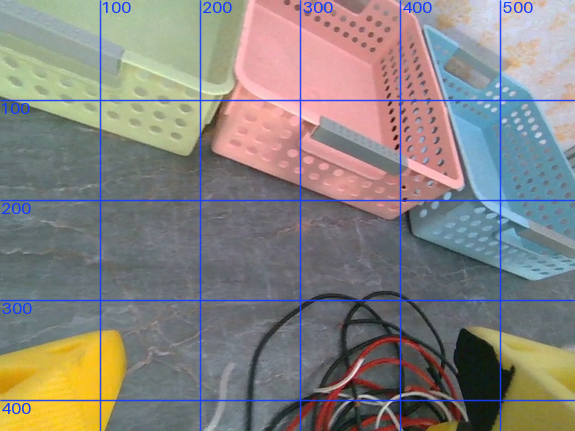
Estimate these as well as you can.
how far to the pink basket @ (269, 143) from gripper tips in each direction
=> 1.5 cm to the left, 0.3 cm up, 20.2 cm forward
